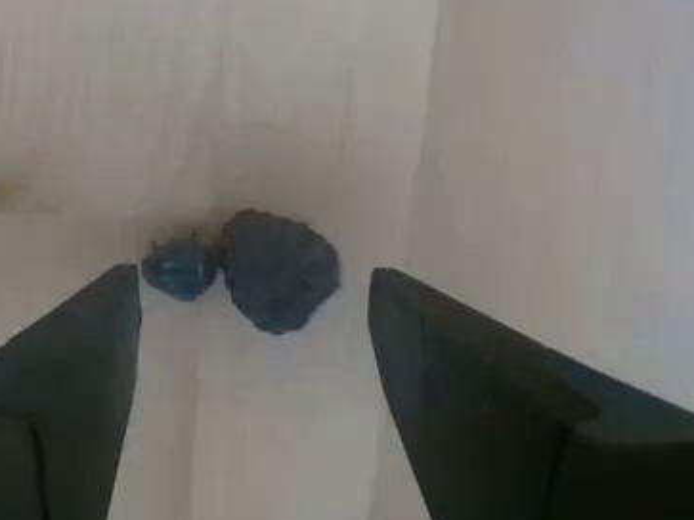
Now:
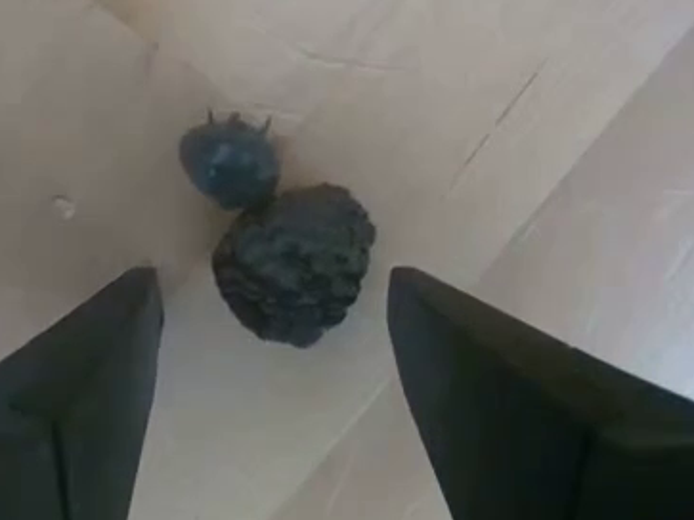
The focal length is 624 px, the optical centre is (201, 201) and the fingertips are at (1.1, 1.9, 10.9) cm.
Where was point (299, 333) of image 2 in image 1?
[288, 319]
